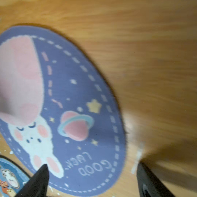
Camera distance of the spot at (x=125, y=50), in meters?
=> roughly 0.074 m
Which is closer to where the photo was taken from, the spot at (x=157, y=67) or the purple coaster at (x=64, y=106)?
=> the spot at (x=157, y=67)
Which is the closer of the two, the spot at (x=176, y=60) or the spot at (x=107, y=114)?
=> the spot at (x=176, y=60)
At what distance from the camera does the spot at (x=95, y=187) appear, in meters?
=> roughly 0.125 m
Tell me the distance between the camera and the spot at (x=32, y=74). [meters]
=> roughly 0.105 m
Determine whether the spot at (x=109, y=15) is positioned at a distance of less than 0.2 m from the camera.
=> yes
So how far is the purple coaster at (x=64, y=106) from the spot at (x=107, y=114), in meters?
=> roughly 0.038 m
